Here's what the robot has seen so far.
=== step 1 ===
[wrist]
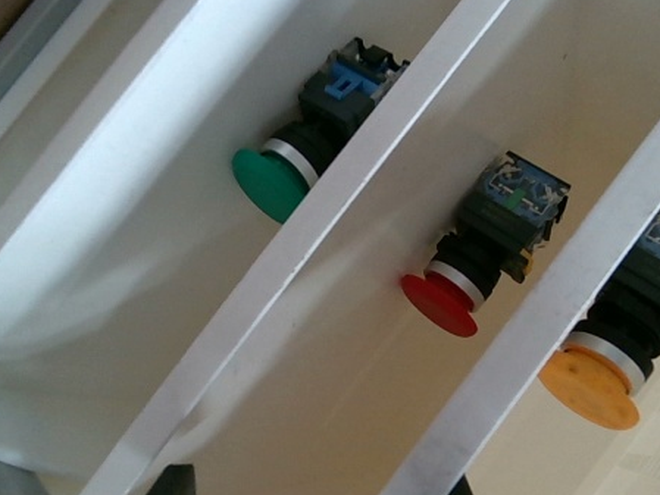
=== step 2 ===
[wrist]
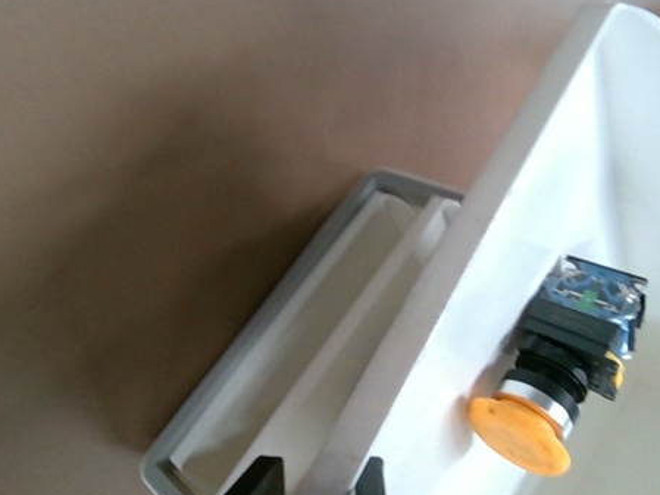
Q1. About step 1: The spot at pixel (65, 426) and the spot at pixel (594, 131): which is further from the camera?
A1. The spot at pixel (594, 131).

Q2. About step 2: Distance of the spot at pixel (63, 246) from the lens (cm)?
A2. About 30.5 centimeters.

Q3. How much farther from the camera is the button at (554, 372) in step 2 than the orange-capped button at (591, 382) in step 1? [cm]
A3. 4.4 centimeters.

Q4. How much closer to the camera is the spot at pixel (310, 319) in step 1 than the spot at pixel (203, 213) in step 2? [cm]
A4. 17.0 centimeters.

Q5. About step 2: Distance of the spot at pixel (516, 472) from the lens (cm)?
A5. About 30.4 centimeters.

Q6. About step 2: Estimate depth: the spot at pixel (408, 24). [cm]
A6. About 43.2 centimeters.

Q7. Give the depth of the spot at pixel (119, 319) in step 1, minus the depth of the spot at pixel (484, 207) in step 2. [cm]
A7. 5.3 centimeters.

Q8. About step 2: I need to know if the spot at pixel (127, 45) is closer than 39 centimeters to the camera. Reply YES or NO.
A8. YES.

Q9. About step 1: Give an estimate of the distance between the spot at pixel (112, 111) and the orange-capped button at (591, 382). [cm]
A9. About 17.6 centimeters.

